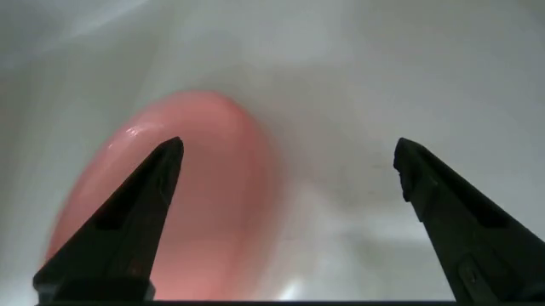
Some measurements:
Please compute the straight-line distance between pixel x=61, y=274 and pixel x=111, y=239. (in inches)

0.5in

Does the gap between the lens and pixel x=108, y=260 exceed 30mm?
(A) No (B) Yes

B

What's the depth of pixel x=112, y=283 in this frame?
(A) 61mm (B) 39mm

A

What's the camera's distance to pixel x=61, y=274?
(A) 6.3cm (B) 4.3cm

A

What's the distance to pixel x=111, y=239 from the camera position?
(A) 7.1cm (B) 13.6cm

A

